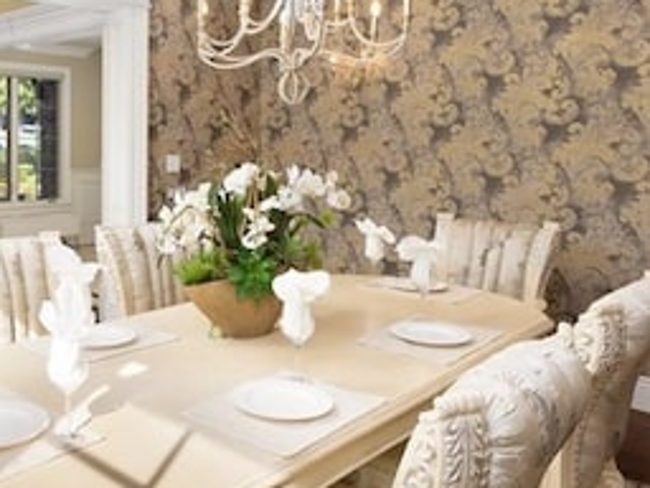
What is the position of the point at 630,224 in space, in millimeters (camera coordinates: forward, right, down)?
(3914, 1425, -125)

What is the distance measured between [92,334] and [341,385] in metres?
0.72

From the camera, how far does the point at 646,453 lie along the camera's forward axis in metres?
3.49

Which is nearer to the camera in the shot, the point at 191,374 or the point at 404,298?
the point at 191,374

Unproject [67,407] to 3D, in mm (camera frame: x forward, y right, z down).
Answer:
(1488, -565, 360)

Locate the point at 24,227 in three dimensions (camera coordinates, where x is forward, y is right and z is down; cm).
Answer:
(728, -334, -16)

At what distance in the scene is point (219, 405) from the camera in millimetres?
1612

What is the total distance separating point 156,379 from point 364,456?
0.53 meters

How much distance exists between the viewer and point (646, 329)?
1.85 metres

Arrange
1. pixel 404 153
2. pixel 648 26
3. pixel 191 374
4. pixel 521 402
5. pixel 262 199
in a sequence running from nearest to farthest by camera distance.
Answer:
pixel 521 402 < pixel 191 374 < pixel 262 199 < pixel 648 26 < pixel 404 153

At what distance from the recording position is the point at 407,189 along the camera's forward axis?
4471mm

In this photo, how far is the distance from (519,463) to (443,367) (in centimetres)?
85

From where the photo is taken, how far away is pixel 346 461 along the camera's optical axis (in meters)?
1.52

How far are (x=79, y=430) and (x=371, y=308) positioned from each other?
4.64 ft

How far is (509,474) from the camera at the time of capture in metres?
1.16

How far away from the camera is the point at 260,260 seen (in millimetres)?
2050

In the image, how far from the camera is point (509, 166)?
416 cm

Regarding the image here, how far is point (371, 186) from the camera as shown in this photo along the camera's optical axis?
15.1ft

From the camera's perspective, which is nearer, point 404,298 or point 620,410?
point 620,410

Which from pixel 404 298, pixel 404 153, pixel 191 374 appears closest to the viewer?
pixel 191 374

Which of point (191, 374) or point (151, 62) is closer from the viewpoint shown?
point (191, 374)

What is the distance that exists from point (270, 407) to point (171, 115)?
3.19 metres

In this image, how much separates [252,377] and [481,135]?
2.77 meters
